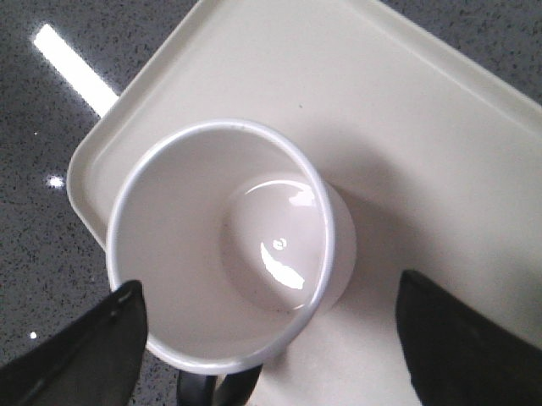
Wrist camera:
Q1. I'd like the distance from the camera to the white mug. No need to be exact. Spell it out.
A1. Twenty-five centimetres

